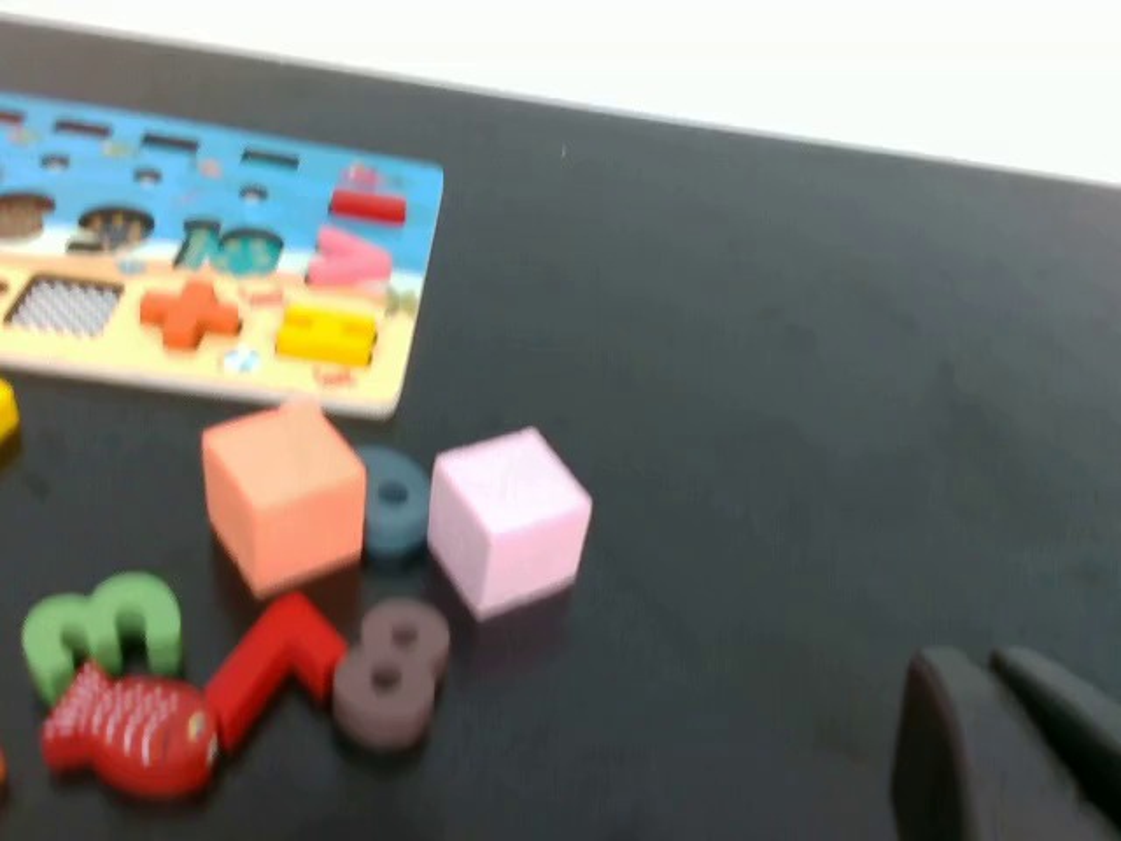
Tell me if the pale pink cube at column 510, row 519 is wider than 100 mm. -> no
